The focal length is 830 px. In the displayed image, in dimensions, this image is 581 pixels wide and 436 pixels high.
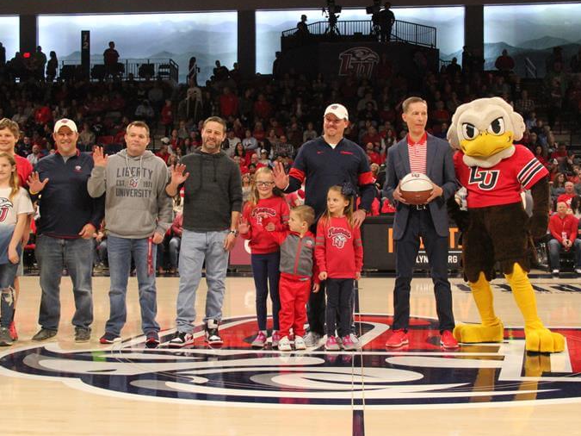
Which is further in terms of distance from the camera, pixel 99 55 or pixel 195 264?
pixel 99 55

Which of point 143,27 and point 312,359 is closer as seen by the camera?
point 312,359

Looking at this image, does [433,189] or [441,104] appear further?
[441,104]

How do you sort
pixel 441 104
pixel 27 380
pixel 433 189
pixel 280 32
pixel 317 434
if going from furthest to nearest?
pixel 280 32
pixel 441 104
pixel 433 189
pixel 27 380
pixel 317 434

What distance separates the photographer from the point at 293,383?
4999 mm

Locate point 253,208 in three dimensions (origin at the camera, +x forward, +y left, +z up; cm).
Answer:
(646, 29, 7)

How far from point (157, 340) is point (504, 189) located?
2806mm

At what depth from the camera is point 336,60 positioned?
2177 centimetres

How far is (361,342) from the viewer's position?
21.2ft

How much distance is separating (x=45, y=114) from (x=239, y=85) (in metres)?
4.90

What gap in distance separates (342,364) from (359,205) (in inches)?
56.0

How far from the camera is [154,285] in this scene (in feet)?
21.2

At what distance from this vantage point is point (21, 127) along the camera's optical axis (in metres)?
19.1

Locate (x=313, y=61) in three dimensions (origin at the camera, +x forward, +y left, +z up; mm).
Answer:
(22117, -619, 4165)

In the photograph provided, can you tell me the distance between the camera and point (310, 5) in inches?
919

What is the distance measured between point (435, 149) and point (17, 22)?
21.8 metres

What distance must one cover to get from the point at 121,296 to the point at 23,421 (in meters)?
2.38

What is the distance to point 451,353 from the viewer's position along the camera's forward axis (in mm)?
5934

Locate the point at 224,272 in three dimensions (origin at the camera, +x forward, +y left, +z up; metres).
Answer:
(6.56, 0.52, -0.43)

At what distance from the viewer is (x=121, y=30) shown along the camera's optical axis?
25488 mm

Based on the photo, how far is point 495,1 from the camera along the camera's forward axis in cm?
2228

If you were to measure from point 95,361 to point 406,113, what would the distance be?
2.92m

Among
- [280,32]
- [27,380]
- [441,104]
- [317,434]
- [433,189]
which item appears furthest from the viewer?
[280,32]
